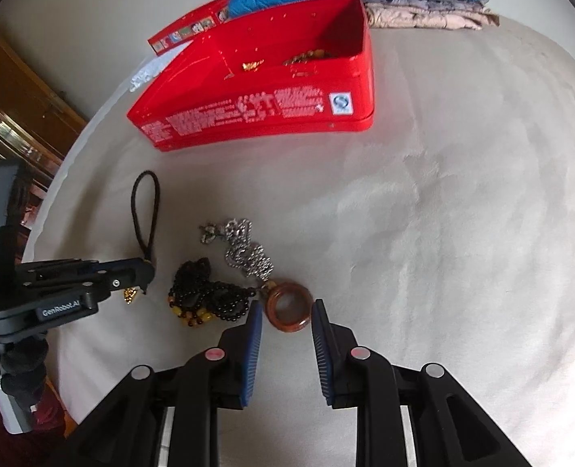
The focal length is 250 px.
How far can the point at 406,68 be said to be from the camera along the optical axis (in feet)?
0.670

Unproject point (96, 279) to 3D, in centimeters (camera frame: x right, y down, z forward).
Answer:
(-12.4, 2.8, 12.3)

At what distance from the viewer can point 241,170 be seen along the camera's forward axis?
20.5 centimetres

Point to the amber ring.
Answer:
(288, 305)

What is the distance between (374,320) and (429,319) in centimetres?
3.2

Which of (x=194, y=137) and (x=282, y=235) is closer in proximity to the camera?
(x=282, y=235)

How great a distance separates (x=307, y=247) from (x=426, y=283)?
0.077 metres

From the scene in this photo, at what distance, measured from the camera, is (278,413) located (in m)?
0.119

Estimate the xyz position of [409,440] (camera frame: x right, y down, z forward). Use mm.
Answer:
(70, 116, 91)

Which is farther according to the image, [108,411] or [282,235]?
[282,235]

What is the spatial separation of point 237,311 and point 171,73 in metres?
0.314

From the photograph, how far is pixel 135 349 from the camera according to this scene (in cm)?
16.6

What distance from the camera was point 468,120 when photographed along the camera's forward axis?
0.157 m

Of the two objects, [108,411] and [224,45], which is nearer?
[108,411]

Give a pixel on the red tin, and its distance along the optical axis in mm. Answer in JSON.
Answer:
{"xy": [254, 117], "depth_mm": 195}

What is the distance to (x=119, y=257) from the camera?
0.217m

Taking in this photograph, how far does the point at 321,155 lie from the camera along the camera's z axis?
0.185 m

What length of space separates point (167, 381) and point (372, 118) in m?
0.212

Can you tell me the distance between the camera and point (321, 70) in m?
0.140
